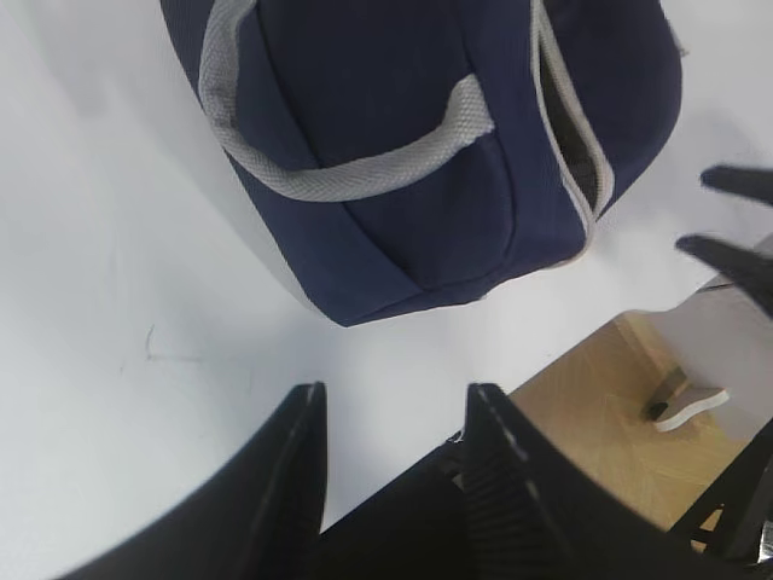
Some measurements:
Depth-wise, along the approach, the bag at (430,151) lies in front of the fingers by 116 millimetres.
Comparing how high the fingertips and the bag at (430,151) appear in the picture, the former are lower.
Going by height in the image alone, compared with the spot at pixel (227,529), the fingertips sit higher.
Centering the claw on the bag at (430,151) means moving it 13 millimetres right and 36 millimetres up.
